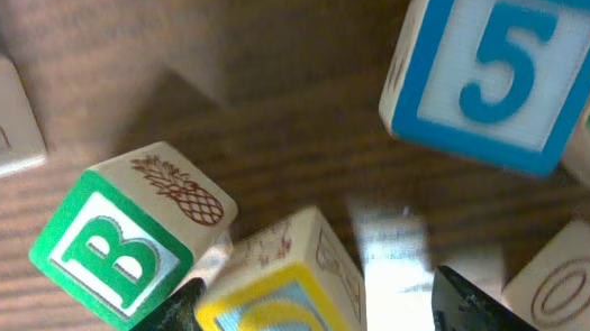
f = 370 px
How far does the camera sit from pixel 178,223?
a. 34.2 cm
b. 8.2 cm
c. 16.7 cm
b
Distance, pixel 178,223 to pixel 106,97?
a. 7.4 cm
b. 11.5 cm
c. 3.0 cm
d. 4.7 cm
d
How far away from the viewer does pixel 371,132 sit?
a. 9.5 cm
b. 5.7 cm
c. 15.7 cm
a
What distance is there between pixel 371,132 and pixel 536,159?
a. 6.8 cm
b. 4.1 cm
b
